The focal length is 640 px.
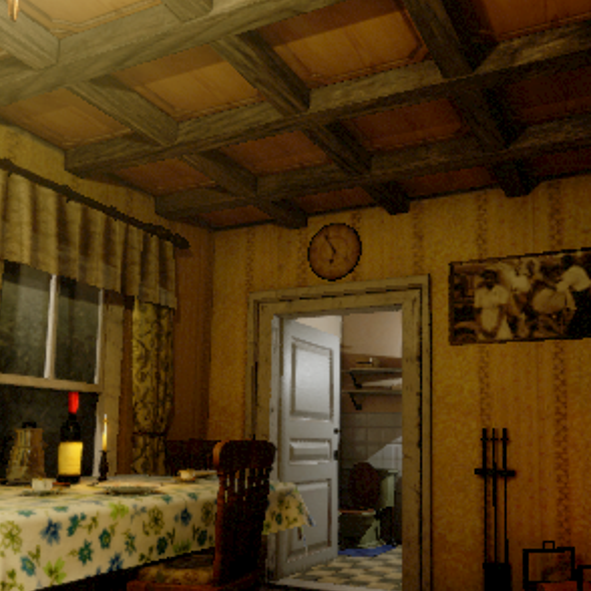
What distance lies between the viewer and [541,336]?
13.7 ft

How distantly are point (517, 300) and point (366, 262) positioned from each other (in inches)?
46.1

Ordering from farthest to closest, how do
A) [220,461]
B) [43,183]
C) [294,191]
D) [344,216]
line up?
[344,216]
[294,191]
[43,183]
[220,461]

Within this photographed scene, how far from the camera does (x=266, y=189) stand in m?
4.55

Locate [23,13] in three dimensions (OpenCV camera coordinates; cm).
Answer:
(-116, -119, 299)

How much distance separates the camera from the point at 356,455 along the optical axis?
7.40 meters

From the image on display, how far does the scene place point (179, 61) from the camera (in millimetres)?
3286

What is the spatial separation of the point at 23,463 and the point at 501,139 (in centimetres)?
306

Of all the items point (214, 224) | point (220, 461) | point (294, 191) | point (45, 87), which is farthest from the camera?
point (214, 224)

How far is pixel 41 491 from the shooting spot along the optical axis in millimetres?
2580

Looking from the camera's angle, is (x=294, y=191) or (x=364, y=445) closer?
(x=294, y=191)

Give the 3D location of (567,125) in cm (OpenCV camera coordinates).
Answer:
(153, -93, 365)

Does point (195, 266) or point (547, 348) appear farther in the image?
point (195, 266)

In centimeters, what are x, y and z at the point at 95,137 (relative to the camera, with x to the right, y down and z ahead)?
(-120, -93, 411)

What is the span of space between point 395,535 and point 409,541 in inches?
114

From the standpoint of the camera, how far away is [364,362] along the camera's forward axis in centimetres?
731

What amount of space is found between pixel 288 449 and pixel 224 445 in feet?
9.55

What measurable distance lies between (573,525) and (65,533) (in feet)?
10.2

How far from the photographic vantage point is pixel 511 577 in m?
3.93

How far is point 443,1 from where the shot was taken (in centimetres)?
261

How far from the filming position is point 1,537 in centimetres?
195

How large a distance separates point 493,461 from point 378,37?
265cm
